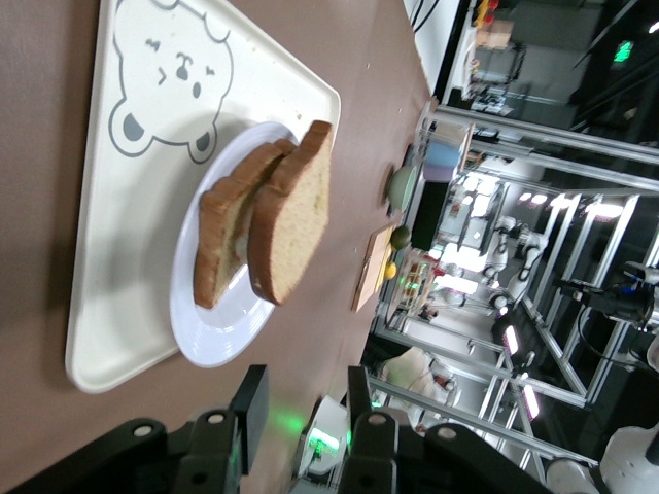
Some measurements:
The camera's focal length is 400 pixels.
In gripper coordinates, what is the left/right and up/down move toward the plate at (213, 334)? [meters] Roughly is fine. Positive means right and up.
(-0.10, -0.03)

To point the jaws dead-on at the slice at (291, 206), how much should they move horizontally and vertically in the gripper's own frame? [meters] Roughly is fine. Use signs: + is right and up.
(-0.02, 0.08)

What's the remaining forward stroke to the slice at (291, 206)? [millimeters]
139

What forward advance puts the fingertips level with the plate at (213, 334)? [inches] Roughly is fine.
8

